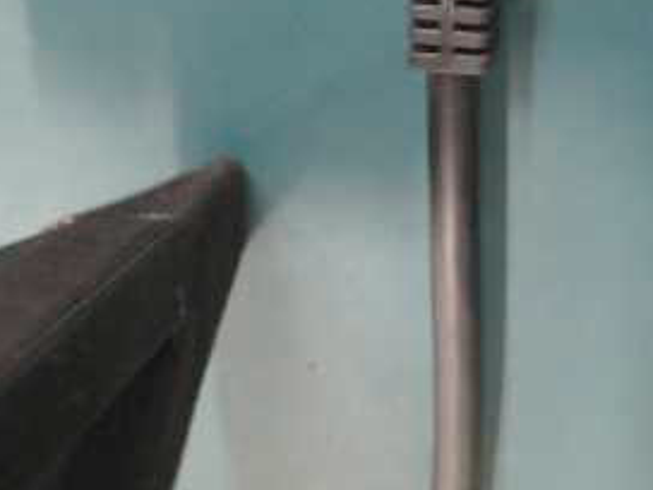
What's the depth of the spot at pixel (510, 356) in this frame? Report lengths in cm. 17.6 centimeters.
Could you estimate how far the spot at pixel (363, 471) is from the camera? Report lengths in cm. 18.6 centimeters.
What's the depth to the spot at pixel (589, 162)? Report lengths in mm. 163 millimeters.
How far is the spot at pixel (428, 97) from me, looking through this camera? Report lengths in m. 0.158 meters.
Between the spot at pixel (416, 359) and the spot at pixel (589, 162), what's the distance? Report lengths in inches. 1.2 inches.
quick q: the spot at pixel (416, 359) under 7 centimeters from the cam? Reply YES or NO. NO.
